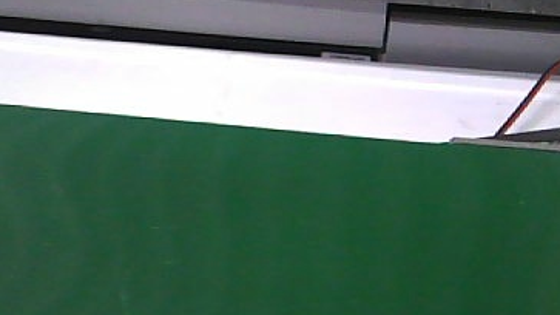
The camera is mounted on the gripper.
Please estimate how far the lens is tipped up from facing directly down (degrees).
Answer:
50 deg.
